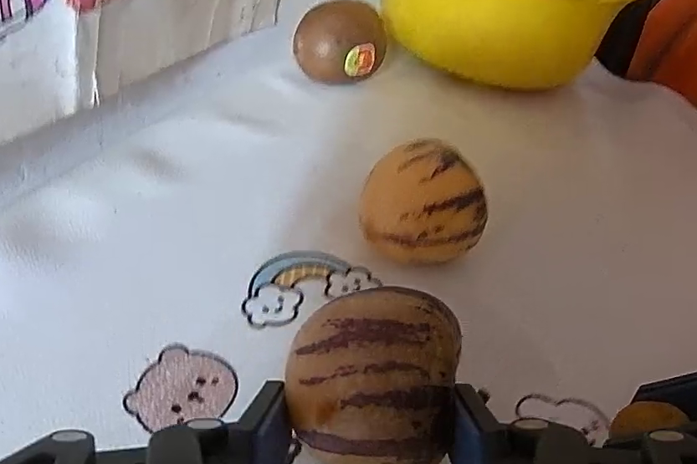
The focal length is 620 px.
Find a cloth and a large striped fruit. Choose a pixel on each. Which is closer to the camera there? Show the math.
Cloth: pixel (647, 243), depth ≈ 31.6 cm
Large striped fruit: pixel (372, 364), depth ≈ 13.4 cm
Comparison: 13.4 < 31.6
Closer: large striped fruit
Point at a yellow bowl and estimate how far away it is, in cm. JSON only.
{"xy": [521, 32], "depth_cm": 38.1}
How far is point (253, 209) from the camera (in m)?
0.278
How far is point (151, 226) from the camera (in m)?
0.256
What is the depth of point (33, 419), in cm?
17.2
